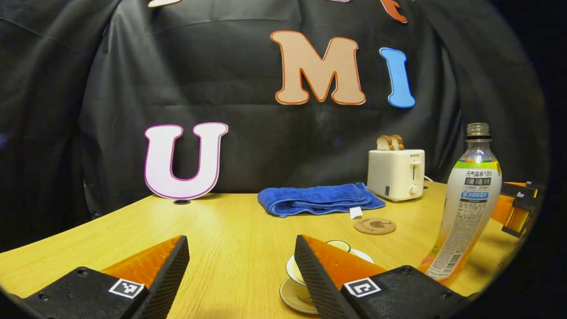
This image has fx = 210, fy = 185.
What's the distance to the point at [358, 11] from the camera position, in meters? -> 0.676 m
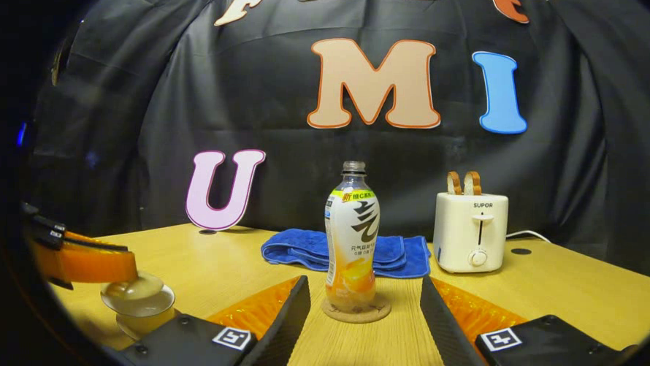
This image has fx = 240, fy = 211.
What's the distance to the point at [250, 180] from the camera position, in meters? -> 0.644 m
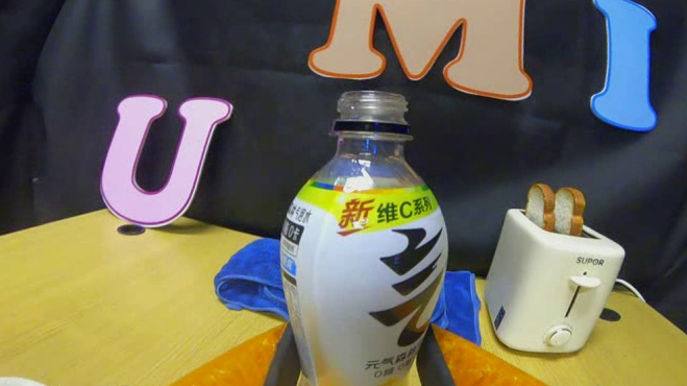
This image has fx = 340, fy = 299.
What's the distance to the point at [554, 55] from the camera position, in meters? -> 0.404 m
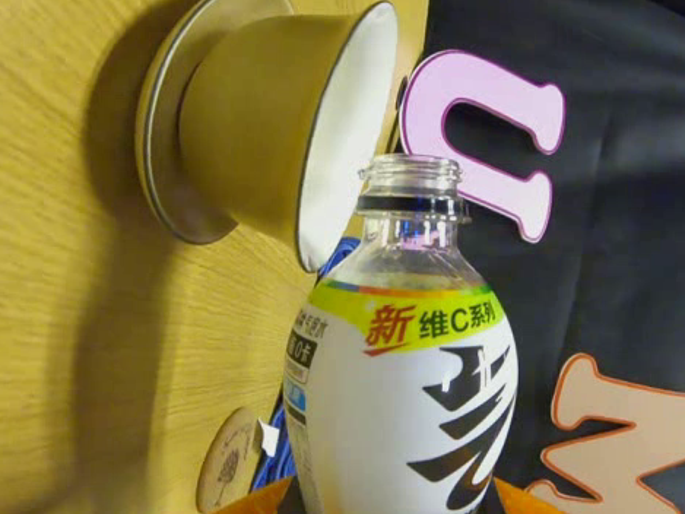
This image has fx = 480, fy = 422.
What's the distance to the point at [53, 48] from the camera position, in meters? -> 0.095 m
